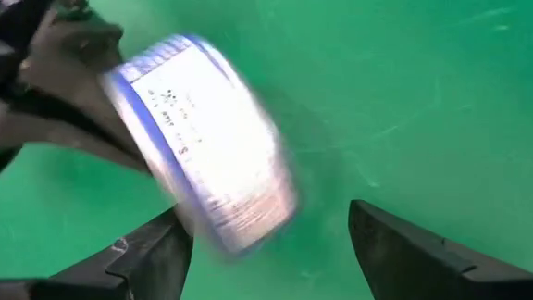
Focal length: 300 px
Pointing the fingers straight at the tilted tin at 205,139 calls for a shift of 0.025 m to the left and 0.030 m up.
